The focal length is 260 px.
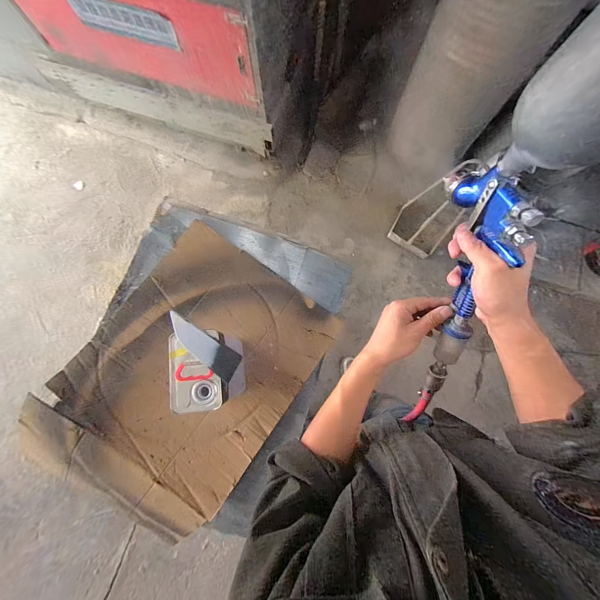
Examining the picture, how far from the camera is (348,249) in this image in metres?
1.553

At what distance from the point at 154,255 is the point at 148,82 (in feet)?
3.891

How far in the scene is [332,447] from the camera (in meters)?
0.339

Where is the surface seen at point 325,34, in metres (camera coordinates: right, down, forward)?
(0.138, -1.421, 1.407)

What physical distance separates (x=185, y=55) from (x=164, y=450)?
1.599 meters

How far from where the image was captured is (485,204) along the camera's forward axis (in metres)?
0.295

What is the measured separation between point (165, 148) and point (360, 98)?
124.9cm

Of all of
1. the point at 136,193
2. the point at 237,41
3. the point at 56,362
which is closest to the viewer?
the point at 237,41

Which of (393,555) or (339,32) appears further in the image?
(339,32)

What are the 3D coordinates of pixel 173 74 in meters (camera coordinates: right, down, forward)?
(-0.635, -1.131, 1.320)

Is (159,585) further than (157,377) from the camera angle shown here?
Yes

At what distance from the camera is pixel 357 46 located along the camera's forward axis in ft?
4.667

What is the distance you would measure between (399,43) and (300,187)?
843 mm

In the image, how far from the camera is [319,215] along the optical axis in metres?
1.648

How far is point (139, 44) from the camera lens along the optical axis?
48.24 inches

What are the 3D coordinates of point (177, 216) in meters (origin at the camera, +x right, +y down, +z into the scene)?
(-0.432, -0.292, 0.924)

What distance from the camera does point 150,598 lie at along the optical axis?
3.934 ft

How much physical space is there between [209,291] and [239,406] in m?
0.380

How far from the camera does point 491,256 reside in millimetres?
283

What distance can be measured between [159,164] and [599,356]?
2807 millimetres

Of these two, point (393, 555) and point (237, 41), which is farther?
point (237, 41)

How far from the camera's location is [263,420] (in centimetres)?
78.0

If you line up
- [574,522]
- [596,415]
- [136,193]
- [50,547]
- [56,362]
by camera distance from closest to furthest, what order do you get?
1. [574,522]
2. [596,415]
3. [50,547]
4. [136,193]
5. [56,362]
